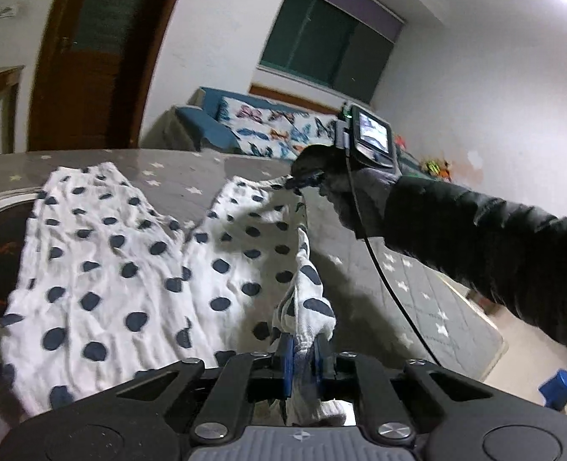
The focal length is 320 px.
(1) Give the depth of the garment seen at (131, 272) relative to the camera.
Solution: 0.9 ft
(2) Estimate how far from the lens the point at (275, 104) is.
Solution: 7.9 ft
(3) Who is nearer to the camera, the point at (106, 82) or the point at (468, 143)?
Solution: the point at (106, 82)
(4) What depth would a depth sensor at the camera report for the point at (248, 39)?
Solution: 6.8 ft
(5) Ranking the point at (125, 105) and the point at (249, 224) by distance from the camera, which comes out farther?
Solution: the point at (125, 105)
